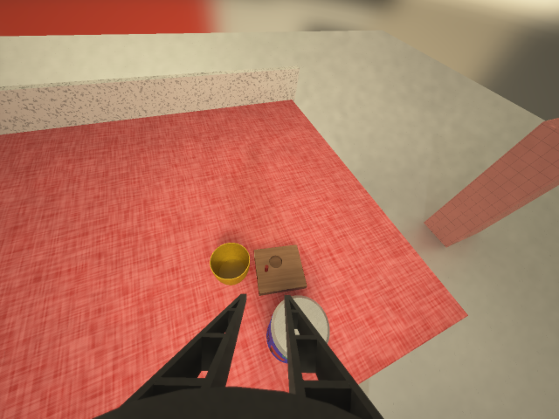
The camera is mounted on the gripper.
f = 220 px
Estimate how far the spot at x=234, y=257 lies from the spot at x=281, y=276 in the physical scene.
97 millimetres

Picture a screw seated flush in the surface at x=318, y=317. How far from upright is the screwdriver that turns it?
1 degree

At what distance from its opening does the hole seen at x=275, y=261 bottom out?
8 millimetres

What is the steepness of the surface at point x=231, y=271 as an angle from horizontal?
0 degrees

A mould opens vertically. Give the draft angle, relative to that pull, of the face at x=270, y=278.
90 degrees

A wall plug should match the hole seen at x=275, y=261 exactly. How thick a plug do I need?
25 millimetres

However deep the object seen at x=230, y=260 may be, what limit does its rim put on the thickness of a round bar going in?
63 millimetres

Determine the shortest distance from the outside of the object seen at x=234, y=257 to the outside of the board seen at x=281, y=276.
15 millimetres

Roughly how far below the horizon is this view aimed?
54 degrees

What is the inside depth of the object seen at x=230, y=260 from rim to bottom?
52 millimetres

